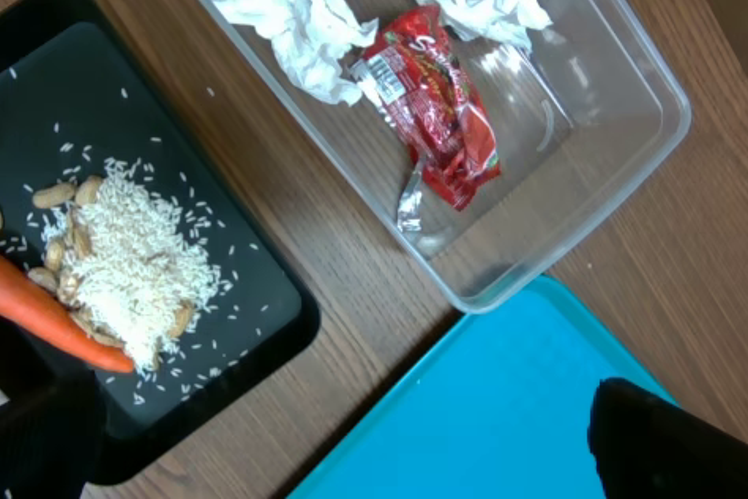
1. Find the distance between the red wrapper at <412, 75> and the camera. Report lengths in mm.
Depth: 345 mm.
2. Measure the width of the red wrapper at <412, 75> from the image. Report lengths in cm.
I'd put it at 6.3 cm.
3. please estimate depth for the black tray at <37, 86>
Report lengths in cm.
Looks like 33.0 cm.
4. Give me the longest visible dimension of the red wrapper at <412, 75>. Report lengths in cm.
Around 12.3 cm long.
